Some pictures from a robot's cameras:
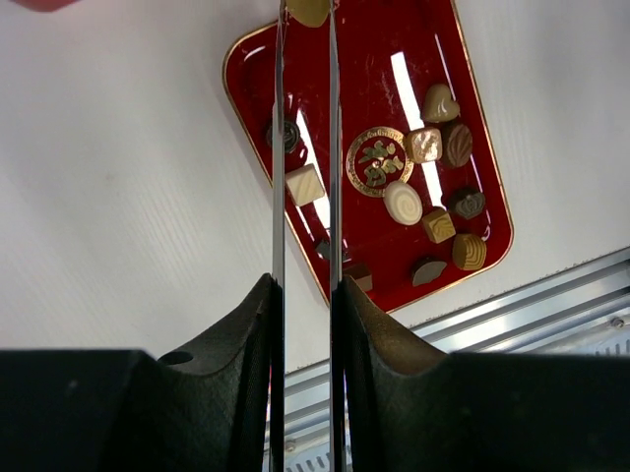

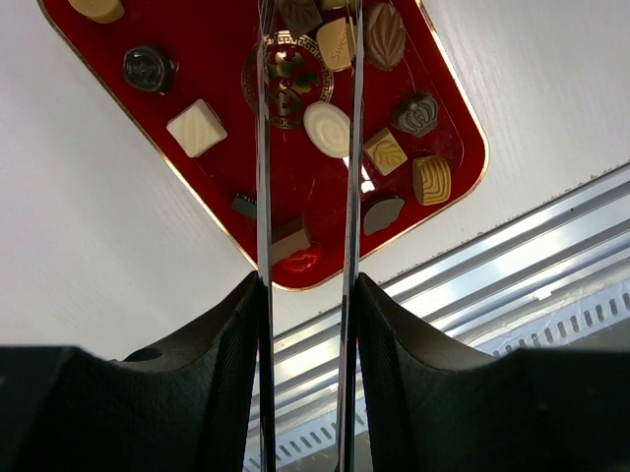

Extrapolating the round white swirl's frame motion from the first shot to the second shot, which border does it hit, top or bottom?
Top
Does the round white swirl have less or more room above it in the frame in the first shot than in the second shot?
More
